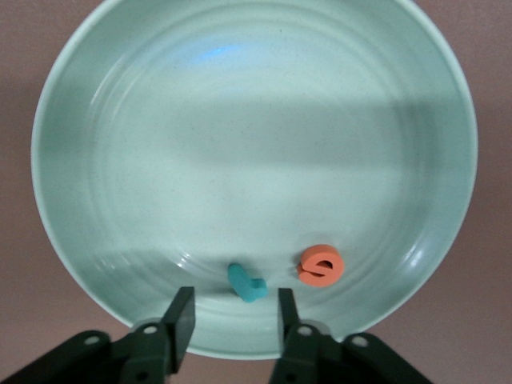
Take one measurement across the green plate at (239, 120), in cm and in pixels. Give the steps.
Actual span ≈ 19.5 cm
Edges: (33, 180), (474, 180)
Span in pixels = 474 - 33 = 441 px
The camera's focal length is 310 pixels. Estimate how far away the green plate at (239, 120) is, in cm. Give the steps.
Depth = focal length × actual span / span in pixels = 310 × 19.5 / 441 = 13.7 cm
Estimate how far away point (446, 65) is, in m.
0.122
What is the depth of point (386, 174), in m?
0.162
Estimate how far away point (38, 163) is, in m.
0.127
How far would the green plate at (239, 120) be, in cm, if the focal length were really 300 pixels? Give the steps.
Depth = focal length × actual span / span in pixels = 300 × 19.5 / 441 = 13.3 cm
